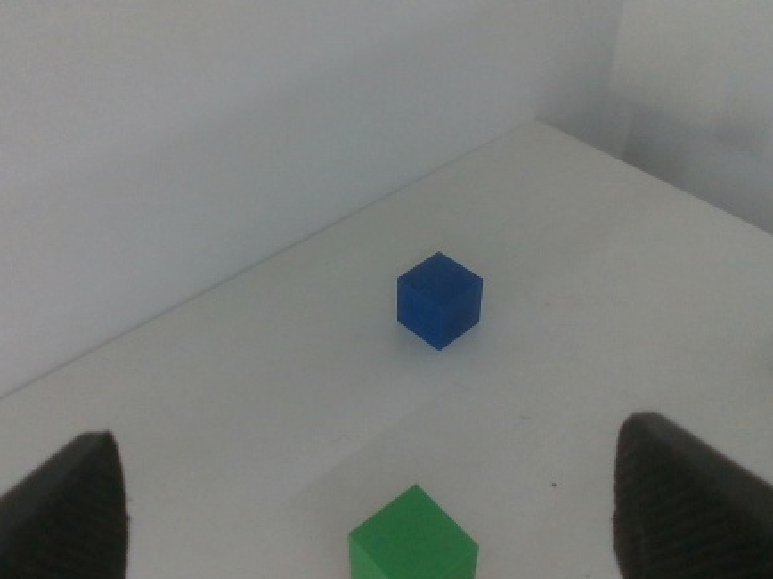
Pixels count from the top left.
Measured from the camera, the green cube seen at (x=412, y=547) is 17 inches away.
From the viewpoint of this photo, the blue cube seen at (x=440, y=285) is 26 inches away.
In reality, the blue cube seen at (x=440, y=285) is 3 inches wide.
